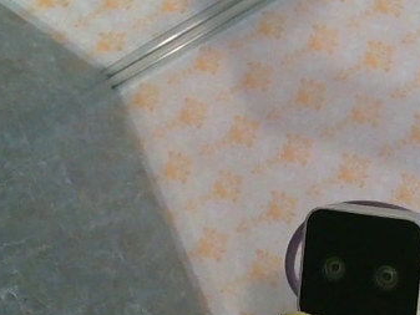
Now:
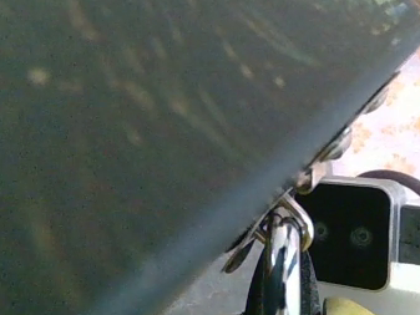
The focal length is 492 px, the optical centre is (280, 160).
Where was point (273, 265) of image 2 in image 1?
moved
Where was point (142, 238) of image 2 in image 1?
moved
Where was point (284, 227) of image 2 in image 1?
moved
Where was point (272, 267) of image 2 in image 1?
moved
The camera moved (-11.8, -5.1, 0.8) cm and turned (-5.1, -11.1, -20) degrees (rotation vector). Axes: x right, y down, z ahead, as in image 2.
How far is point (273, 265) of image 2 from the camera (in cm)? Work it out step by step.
In image 1: it moved, so can't triangulate
Depth by eye ≈ 8.4 cm
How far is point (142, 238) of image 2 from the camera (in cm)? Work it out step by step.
In image 1: it moved, so can't triangulate
Depth by eye ≈ 6.3 cm
